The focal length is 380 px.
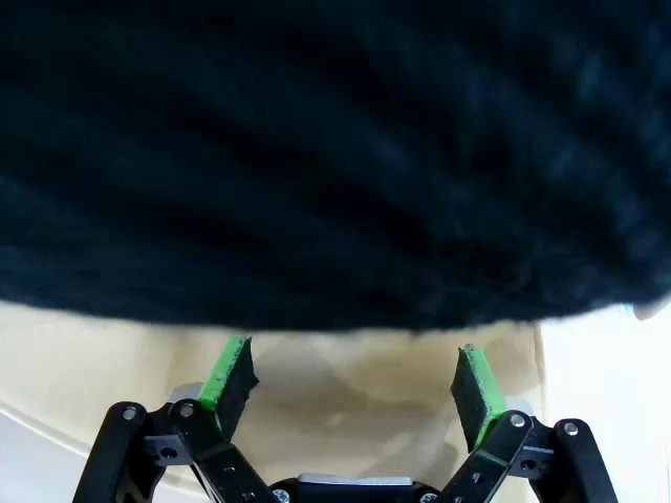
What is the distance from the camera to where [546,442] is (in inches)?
3.80

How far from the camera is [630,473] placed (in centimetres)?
20.1

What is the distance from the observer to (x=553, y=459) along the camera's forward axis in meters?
0.093
